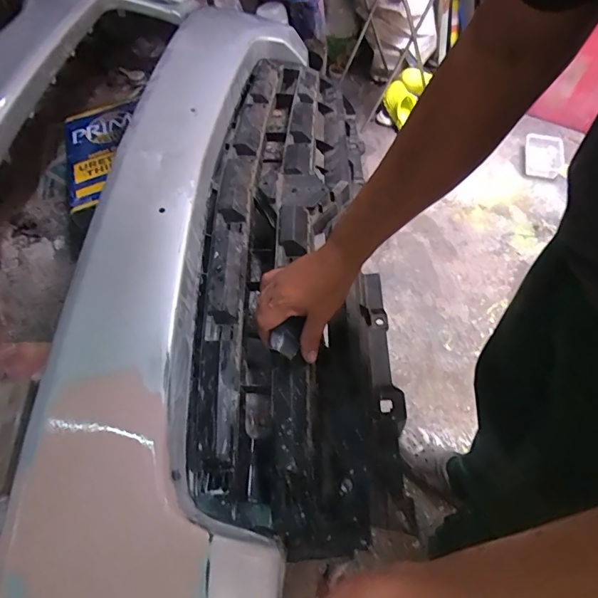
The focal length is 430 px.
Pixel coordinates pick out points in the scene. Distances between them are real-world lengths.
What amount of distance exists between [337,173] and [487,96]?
0.374 m

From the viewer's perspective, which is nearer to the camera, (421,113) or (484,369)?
(421,113)

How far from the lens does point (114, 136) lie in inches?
27.94

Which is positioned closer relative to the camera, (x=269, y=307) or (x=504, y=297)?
(x=269, y=307)

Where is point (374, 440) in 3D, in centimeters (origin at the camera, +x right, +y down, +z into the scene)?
(9.2, 17.1, 51.6)

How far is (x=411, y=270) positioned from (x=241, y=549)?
132.7 cm

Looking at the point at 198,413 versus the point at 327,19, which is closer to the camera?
the point at 198,413

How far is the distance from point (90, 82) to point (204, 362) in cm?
87.5

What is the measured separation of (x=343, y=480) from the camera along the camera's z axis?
0.461 m

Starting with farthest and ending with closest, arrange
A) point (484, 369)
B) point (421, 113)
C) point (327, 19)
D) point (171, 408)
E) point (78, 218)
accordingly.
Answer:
point (327, 19), point (484, 369), point (78, 218), point (171, 408), point (421, 113)

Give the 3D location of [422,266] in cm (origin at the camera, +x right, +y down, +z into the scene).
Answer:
(46.8, -12.3, 161.0)

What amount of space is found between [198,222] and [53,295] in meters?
0.290

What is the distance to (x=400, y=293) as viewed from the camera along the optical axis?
1537mm

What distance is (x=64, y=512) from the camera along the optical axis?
42.2 centimetres

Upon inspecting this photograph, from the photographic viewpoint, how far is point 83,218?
0.633 meters

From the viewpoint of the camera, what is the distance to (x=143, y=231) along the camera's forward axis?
0.536 metres

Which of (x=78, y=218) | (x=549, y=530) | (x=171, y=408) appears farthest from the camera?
(x=78, y=218)

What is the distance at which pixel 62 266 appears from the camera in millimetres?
705

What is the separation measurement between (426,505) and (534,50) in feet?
3.462

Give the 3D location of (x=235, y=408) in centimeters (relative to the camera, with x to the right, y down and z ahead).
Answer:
(-7.3, 12.5, 48.6)

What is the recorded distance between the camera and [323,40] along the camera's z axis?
2.079 metres

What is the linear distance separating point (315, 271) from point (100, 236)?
0.265m

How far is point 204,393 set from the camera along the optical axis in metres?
0.489
